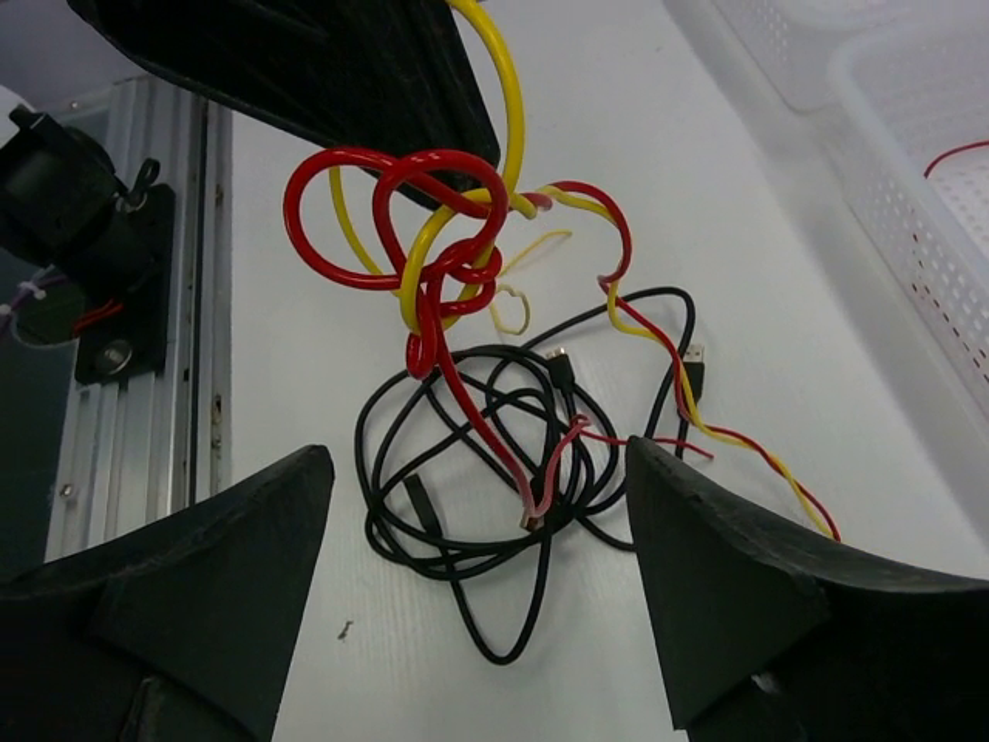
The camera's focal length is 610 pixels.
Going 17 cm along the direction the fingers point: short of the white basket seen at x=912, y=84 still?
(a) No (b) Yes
(b) Yes
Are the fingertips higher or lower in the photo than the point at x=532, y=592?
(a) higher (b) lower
(a) higher
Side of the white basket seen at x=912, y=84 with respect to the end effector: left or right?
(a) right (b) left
(a) right
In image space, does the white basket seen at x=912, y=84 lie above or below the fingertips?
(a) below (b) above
(b) above
